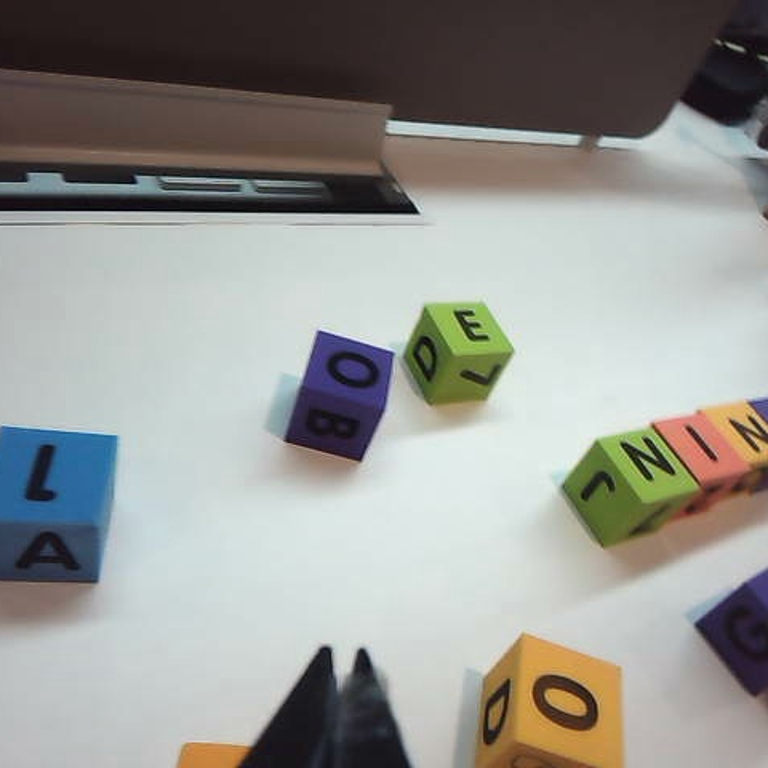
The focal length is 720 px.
**Question:** State whether the blue block @ (40, 516) appears to the right or left of the fingertips in the image. Return JSON.
**Answer:** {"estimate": "left"}

**Question:** Seen from the wrist camera, is moving the blue block @ (40, 516) toward the yellow block @ (552, 696) a move to the right or to the left? Return JSON.
**Answer:** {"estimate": "right"}

**Question:** With the yellow block @ (552, 696) as the fixed target, is the green block @ (456, 356) moved down or up in the image? Return JSON.
**Answer:** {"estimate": "down"}

**Question:** As pictured, are the gripper fingers to the right or the left of the green block @ (456, 356)? Return JSON.
**Answer:** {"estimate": "left"}

**Question:** Does the gripper undershoot the green block @ (456, 356) with its fingertips when it advances 200 mm in its pointing direction? Return JSON.
**Answer:** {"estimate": true}

**Question:** Is 80 mm forward too short, in the sense that the gripper's fingertips would stop short of the blue block @ (40, 516)? Return JSON.
**Answer:** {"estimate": true}

